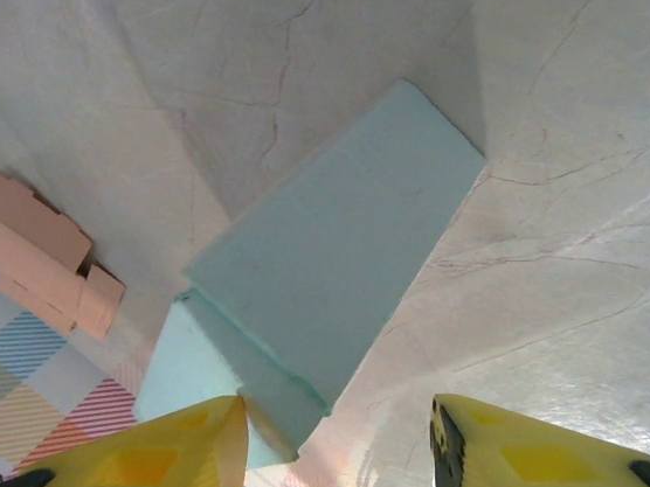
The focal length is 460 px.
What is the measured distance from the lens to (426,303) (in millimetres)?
214

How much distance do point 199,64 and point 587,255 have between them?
16.7cm

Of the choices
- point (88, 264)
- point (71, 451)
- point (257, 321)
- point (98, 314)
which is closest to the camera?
point (71, 451)

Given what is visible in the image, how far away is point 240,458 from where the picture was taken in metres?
0.086

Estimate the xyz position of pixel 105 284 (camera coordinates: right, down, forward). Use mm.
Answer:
(-203, 38, 427)

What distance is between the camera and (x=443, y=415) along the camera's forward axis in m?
0.081

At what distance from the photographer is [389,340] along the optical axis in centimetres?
25.0

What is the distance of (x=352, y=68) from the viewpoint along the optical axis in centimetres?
15.6

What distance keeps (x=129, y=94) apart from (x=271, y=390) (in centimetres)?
19.3

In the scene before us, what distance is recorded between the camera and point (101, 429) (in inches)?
28.78

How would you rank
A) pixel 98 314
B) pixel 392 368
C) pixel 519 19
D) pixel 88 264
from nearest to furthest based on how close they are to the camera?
1. pixel 519 19
2. pixel 392 368
3. pixel 88 264
4. pixel 98 314

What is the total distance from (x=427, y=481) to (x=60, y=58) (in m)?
0.367

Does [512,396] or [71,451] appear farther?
[512,396]

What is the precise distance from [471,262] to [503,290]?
0.057 feet

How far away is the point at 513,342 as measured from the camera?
200 millimetres

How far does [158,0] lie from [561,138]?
15.8 centimetres

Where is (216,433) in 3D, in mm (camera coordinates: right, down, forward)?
(-17, 30, 73)

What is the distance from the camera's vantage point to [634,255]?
0.146 metres

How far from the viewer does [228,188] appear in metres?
0.238

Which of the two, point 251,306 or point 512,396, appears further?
point 512,396

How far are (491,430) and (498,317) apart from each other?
0.132 metres

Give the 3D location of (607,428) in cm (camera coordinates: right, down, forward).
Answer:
(12.8, 8.4, 20.4)
